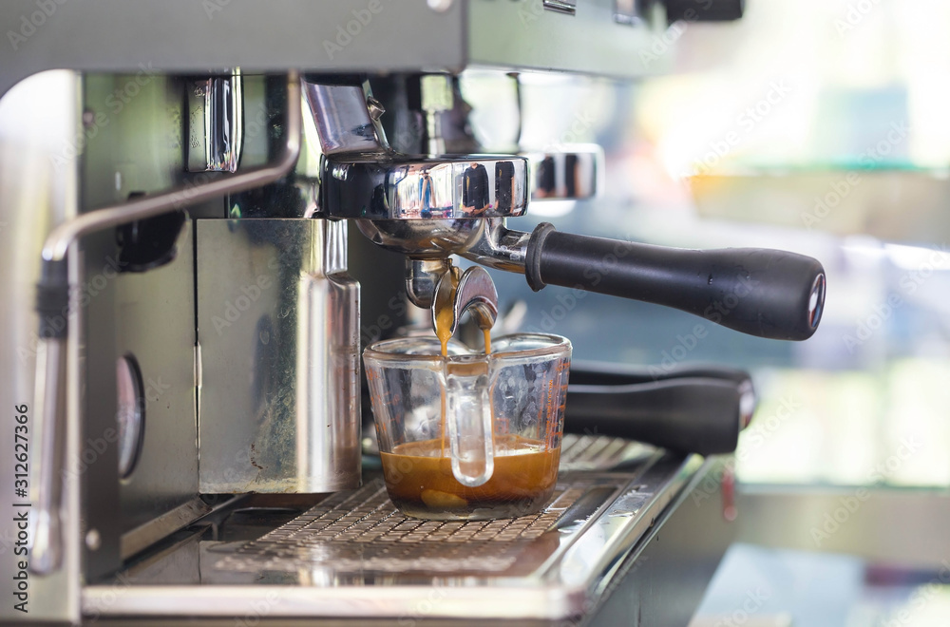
[request] Could you estimate how far the chrome steam wand pipe @ (60,307) is from the camera? Give it in m. Round it.
[reply] 0.60
[request] Estimate the glass measuring cup @ (469,423)'s real width, not how big it looks in the image. Give it in m. Round it.
[reply] 0.07
[request] Give me the width of the chrome steam wand pipe @ (60,307), please. Give it in m. Round it.
[reply] 0.01
[request] What is the longest dimension of the chrome group head cover @ (426,187)? Give it in m. Round it.
[reply] 0.07
[request] What's the depth to the black plastic grip @ (688,280)? Give it in m. Round it.
[reply] 0.65
